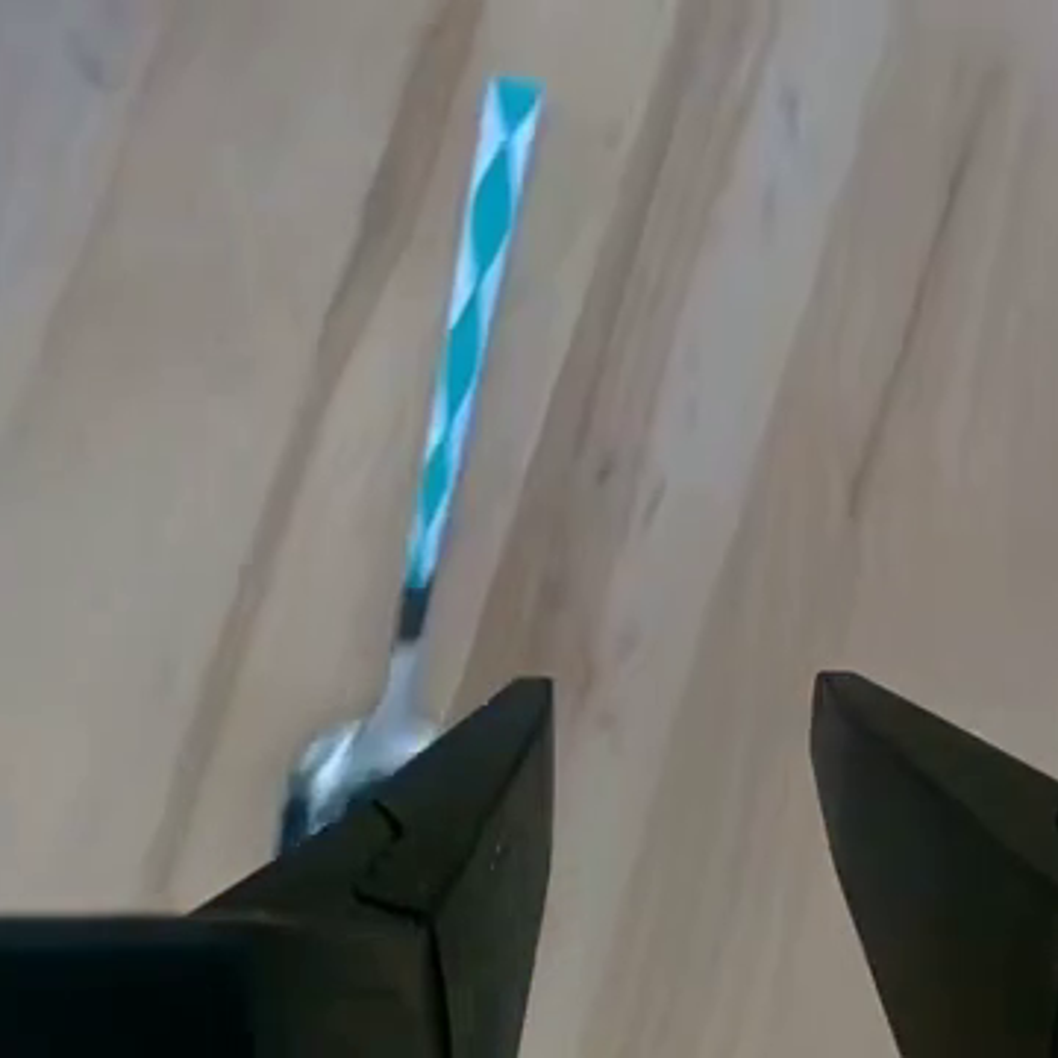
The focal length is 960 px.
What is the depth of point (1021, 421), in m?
0.220
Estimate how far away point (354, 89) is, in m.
0.187
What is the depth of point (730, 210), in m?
0.204
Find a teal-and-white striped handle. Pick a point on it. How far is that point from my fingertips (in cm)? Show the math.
Where the fingertips would meet: at (678, 705), depth ~ 11.0 cm
Teal-and-white striped handle: at (512, 92), depth ~ 19.3 cm
Ahead = object depth - fingertip depth = 19.3 - 11.0 = 8.3 cm
Right of the fingertips ~ -2.6 cm
Down from the fingertips ~ -11.0 cm
Straight-line distance = sqrt(ahead**2 + right**2 + down**2) = sqrt(8.3**2 + (-2.6)**2 + (-11.0)**2) = 14.0 cm
